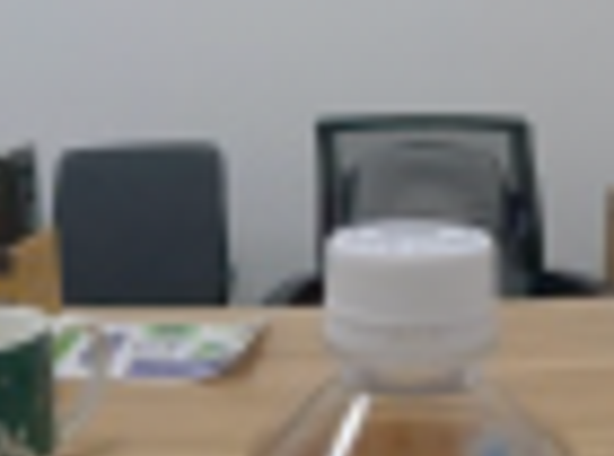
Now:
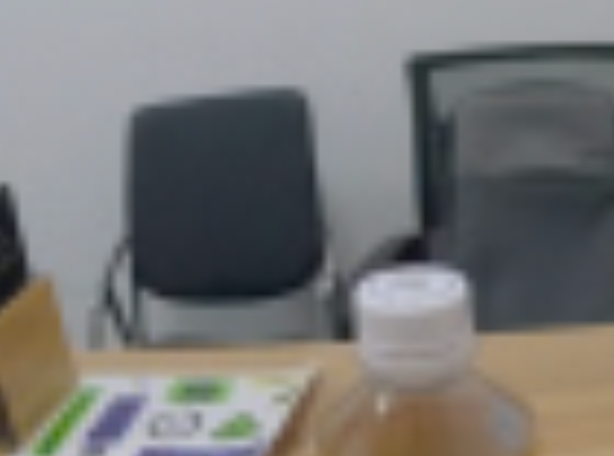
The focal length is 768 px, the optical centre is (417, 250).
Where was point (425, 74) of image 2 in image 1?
[331, 135]
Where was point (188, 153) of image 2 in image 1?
[112, 193]
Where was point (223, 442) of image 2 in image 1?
[199, 357]
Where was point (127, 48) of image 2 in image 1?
[56, 96]
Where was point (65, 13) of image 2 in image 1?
[3, 57]
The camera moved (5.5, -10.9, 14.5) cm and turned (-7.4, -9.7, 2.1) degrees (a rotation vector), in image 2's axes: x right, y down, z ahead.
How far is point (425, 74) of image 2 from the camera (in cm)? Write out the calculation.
In image 1: (331, 135)
Lens distortion: small
Corrected for the turn = (331, 135) rotated by (7.4, 9.7, -2.1) degrees = (455, 33)
Disparity in y = 33 - 74 = -41 px
Pixels from centre = 33 - 250 = -217 px
Depth = (focal length · move down - pixels from centre · move ahead) / disparity = (768 · (-10.9) - (-217) · 14.5) / (-41) = (-8371.2 - (-3146.5)) / (-41) = -5224.7 / (-41) = 127.4 cm
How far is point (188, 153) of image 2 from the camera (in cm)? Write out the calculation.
In image 1: (112, 193)
Lens distortion: too large to triangulate
Depth ≈ 136.5 cm
